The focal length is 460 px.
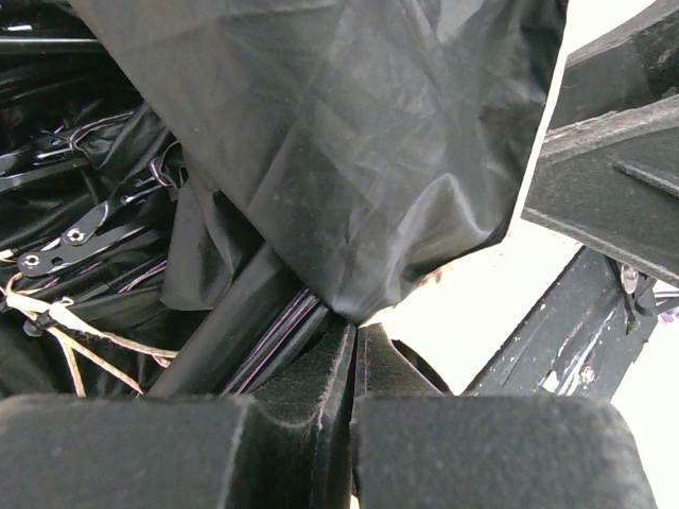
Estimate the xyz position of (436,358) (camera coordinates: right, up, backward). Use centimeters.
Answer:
(5.3, -5.7, -24.4)

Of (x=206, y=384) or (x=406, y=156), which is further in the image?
(x=206, y=384)

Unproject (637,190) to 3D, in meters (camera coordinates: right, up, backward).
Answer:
(0.082, 0.018, -0.119)

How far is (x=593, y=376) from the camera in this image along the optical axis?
1.107 ft

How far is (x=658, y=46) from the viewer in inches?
5.53

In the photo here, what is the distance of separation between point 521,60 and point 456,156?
0.024 metres

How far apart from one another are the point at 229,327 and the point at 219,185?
3.5 cm

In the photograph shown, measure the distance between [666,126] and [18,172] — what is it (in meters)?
0.164

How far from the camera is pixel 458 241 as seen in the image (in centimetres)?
11.2

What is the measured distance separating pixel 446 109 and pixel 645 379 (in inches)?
16.46

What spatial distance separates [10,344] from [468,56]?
134 mm

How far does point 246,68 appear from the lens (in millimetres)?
87

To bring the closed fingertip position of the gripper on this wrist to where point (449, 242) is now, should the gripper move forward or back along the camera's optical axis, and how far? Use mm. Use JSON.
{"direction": "back", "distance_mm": 38}

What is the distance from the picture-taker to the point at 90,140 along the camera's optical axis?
0.132 meters

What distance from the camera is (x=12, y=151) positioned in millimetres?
124

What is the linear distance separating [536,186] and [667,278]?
0.051 m

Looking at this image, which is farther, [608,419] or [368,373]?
[368,373]

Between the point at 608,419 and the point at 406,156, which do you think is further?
the point at 406,156

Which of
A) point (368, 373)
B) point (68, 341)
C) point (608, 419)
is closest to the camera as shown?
point (608, 419)

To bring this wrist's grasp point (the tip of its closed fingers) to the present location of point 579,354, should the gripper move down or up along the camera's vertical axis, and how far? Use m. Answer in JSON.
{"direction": "down", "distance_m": 0.055}

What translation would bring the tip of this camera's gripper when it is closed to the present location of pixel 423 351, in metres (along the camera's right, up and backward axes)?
(0.038, -0.031, -0.090)

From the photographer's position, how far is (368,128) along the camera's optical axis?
92 millimetres

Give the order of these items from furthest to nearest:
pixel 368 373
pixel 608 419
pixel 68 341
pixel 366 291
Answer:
1. pixel 68 341
2. pixel 366 291
3. pixel 368 373
4. pixel 608 419

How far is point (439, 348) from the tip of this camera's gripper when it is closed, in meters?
0.112

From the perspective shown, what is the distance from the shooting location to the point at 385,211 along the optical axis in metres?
0.101

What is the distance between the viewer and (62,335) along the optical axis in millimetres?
134

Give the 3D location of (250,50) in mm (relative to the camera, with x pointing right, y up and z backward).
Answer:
(-16, 37, -85)
